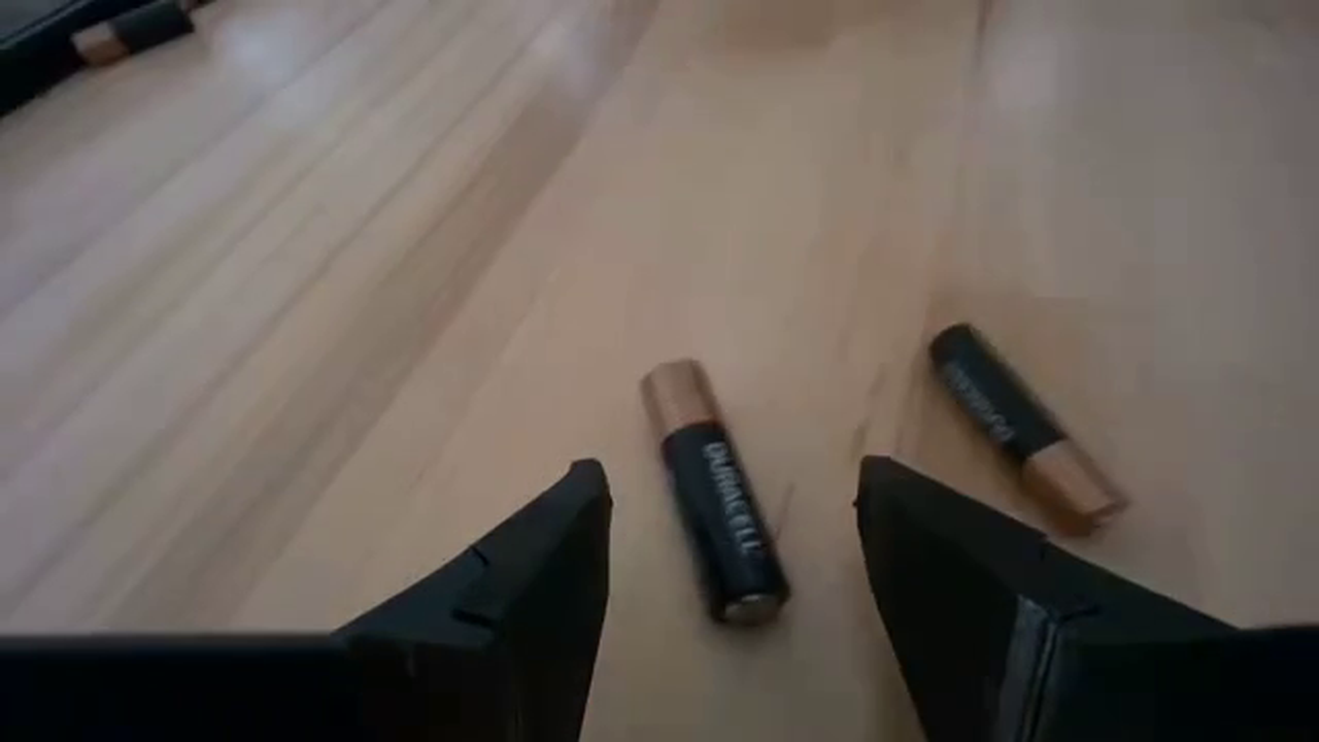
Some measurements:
- How wide does the small battery seen at [745, 580] measure? Tell me briefly.
- Around 13 mm across.
- What would the small battery seen at [745, 580] measure tip to tip? Tell me briefly.
- Roughly 51 mm at its longest.
